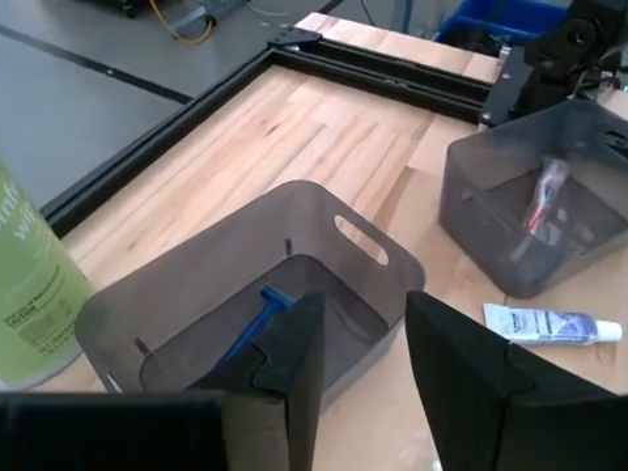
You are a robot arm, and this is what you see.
Q1. Measured horizontally, which side edge of the photo is a shorter distance from the white cap at <609, 329>: left or right?
A1. Right.

Q2. To line up the gripper with the white tube, which way, left or right, should the gripper be moved in the camera's view?
A2. Right.

Q3. Compared with the right side of the image, does the left side show more or less of the white cap at <609, 329>?
A3. Less.

